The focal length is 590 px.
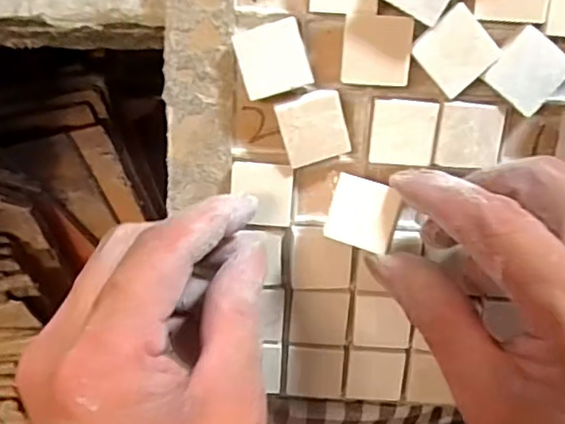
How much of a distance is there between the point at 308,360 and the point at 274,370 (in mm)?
16

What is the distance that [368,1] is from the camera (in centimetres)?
21.9

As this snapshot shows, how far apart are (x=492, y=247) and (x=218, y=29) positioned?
13.1 centimetres

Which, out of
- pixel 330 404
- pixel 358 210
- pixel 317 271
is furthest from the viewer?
pixel 330 404

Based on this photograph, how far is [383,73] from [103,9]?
11.5 centimetres

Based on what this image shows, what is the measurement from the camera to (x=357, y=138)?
0.806 ft

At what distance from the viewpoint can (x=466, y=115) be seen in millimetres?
231

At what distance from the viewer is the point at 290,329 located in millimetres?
266

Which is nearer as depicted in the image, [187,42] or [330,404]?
[187,42]

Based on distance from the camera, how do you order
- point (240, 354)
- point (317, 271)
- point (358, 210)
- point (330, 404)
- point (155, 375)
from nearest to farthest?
point (155, 375) < point (240, 354) < point (358, 210) < point (317, 271) < point (330, 404)

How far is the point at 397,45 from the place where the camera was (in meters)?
0.223

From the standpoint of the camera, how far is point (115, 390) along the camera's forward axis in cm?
16.1

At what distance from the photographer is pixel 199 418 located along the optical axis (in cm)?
17.4

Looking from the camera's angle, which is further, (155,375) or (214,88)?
(214,88)

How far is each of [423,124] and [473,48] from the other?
0.109 ft

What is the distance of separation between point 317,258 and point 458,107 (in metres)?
0.082

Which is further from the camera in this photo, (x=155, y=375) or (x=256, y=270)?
(x=256, y=270)

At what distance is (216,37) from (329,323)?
131 millimetres

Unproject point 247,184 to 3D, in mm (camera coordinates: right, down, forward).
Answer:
(-14, -11, 242)

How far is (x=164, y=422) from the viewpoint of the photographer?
166 millimetres

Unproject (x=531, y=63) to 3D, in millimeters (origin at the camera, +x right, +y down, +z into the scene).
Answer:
(93, -56, 223)

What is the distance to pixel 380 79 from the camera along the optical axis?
0.748 ft

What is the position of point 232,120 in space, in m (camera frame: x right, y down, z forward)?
(-0.020, -0.037, 0.244)
